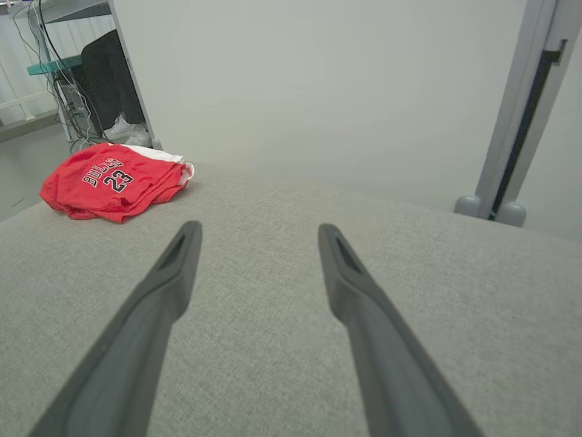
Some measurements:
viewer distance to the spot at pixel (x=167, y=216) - 0.35 m
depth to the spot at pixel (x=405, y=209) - 0.35 m
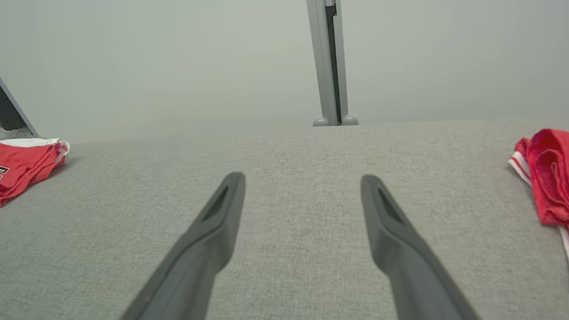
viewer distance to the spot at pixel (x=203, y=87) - 0.77 m
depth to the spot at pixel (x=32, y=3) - 0.76 m
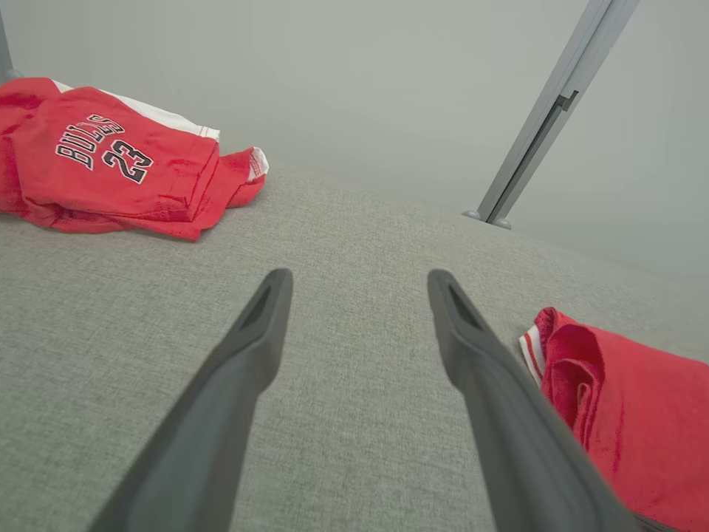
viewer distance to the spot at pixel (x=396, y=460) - 0.19 m
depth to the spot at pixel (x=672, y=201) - 0.65 m
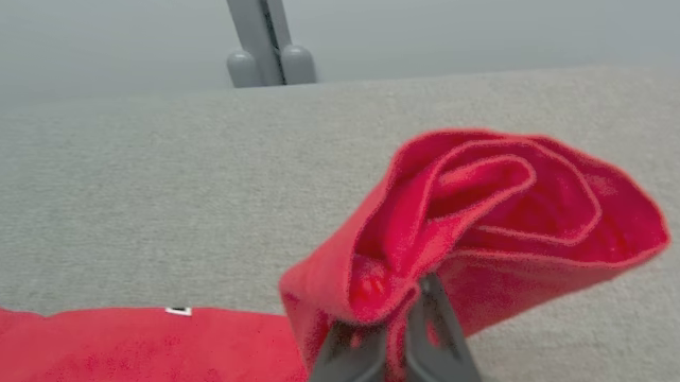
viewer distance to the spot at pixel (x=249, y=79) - 0.71 m
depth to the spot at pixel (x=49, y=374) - 0.22 m
